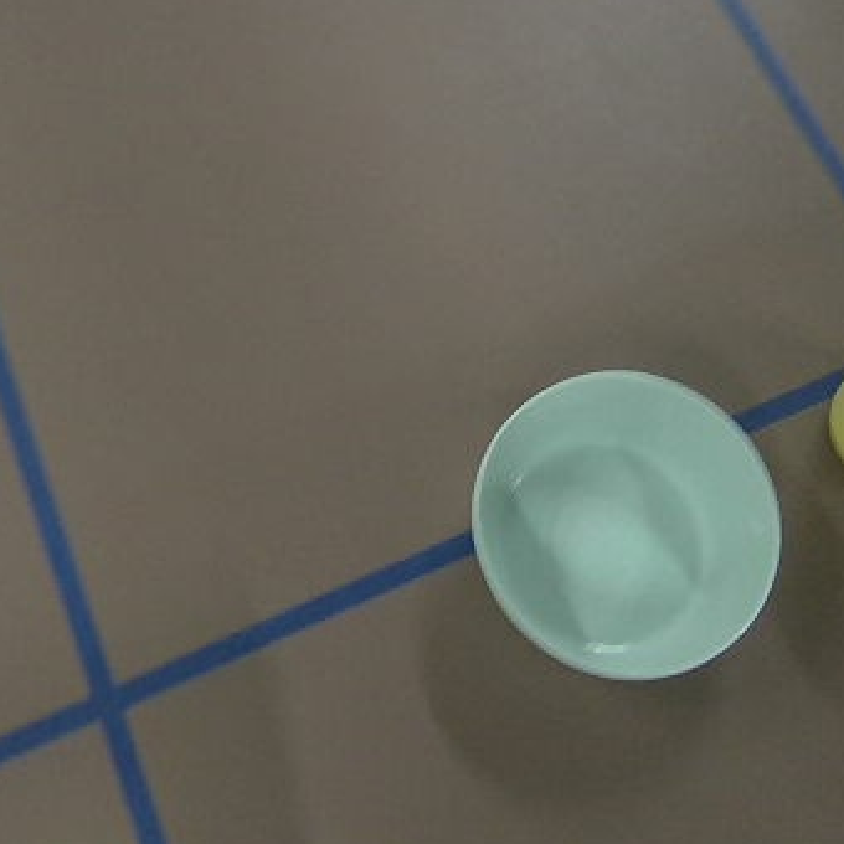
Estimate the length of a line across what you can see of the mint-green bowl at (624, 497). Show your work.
Actual span ≈ 12.1 cm
Edge pixels: (626, 373), (626, 678)
Apparent span = 678 - 373 = 305 px
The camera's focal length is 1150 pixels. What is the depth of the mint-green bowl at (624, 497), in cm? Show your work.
Distance from the camera = focal length * actual span / apparent span = 1150 * 12.1 / 305 = 45.6 cm
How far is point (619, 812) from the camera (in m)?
0.444
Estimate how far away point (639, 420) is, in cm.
48.4
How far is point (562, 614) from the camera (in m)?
0.471
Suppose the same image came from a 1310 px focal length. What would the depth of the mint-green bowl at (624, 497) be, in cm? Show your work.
Distance from the camera = focal length * actual span / apparent span = 1310 * 12.1 / 305 = 52.0 cm
